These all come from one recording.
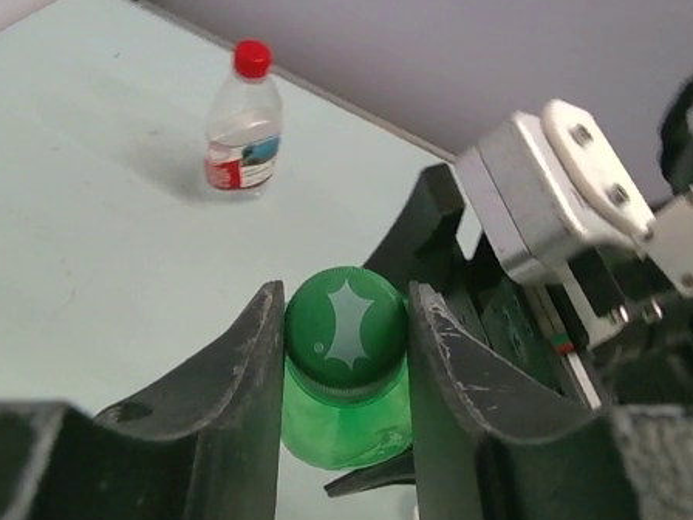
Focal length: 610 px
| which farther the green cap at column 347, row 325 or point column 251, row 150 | point column 251, row 150 |
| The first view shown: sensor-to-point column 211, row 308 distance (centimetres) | 54.3 |
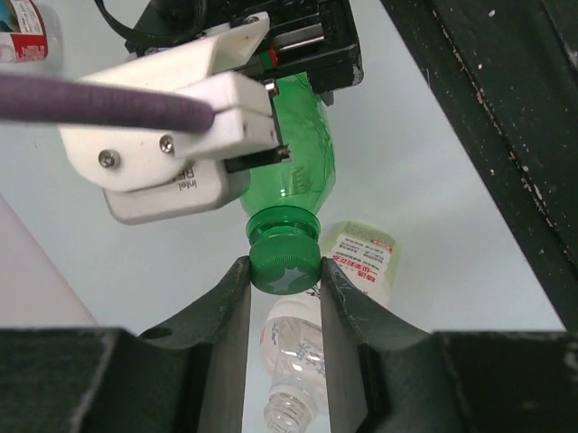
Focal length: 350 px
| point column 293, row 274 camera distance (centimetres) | 11.9 |
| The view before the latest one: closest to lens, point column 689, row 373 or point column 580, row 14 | point column 689, row 373 |
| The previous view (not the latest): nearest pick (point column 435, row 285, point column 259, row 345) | point column 259, row 345 |
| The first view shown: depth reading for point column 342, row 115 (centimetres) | 72.5 |
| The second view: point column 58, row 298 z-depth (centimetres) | 65.6 |
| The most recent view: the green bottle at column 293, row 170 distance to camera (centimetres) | 16.2 |
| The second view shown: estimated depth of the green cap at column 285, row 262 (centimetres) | 13.4 |
